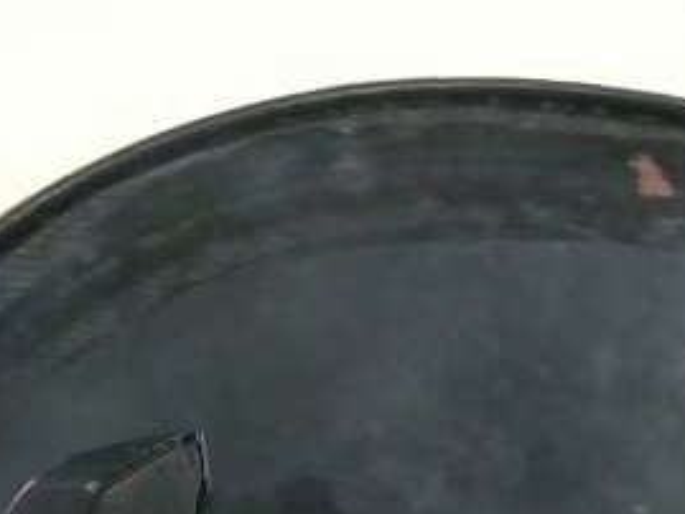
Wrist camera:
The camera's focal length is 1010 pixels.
- What distance separates the spot at <75, 360> from the spot at <446, 255>? (in metres) Leave out the unit.
= 0.046
- What distance separates the spot at <82, 421> from the spot at <431, 62>? (in metres) Leave out the unit.
= 0.086
- What distance separates the spot at <138, 215> from the spot at <408, 416>? (in metres) Leave out the unit.
= 0.044
- depth from camera for the spot at <408, 416>
(in metres) Leave out the unit.
= 0.113
- Determine whether the spot at <82, 421> is positioned at a distance of less than 0.062 m from the camera. Reply YES or NO.
= NO
- Estimate depth: the spot at <75, 360>. (in metres) Leave out the unit.
= 0.120
- Is it the spot at <154, 304> or the spot at <431, 62> that's farther from the camera?
= spot at <431, 62>
